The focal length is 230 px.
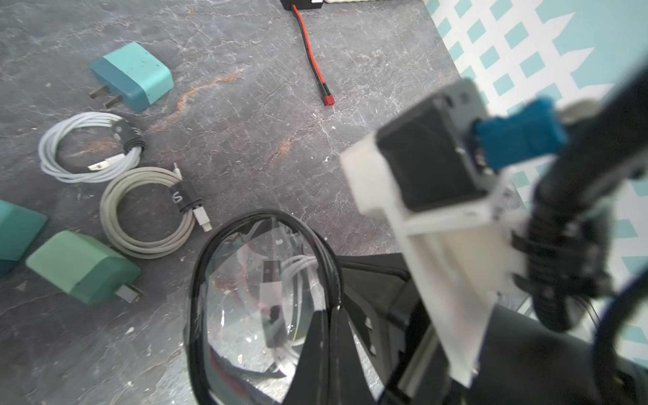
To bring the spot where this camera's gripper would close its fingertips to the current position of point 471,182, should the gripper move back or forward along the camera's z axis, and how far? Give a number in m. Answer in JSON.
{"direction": "back", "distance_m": 0.032}

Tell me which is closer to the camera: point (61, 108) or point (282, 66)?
point (61, 108)

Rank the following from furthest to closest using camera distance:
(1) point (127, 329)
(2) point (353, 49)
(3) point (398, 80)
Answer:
1. (3) point (398, 80)
2. (2) point (353, 49)
3. (1) point (127, 329)

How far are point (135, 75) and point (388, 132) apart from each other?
0.807 ft

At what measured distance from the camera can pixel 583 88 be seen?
0.371m

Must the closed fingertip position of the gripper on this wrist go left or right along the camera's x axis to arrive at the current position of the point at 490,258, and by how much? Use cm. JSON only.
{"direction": "right", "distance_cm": 5.8}

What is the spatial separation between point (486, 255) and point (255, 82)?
0.289 m

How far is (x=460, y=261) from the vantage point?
86mm

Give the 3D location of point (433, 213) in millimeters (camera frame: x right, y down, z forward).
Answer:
(34, 5, 73)

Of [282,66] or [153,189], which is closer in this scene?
[153,189]

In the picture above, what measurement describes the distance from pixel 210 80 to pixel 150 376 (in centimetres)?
26.8

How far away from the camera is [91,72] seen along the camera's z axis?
8.42 inches

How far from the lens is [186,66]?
25.0 cm

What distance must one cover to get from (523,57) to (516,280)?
0.530m

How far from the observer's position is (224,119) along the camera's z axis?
0.252 m

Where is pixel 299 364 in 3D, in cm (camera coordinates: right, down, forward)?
(-0.8, 4.7, 6.7)

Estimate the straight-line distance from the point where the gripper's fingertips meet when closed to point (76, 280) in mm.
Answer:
168

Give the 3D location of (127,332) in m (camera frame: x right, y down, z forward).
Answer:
(-0.157, 0.100, 0.178)

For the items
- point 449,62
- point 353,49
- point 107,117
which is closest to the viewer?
point 107,117

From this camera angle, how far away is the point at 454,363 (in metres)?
0.083

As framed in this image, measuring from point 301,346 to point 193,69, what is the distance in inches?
11.09

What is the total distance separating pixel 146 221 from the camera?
0.201 metres

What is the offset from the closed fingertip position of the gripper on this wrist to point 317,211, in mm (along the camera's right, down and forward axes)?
(-11, -34, 172)

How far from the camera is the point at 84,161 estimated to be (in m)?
0.195

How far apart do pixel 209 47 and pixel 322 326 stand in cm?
31.1

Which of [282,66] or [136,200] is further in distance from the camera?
[282,66]

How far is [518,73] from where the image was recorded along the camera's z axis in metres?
0.433
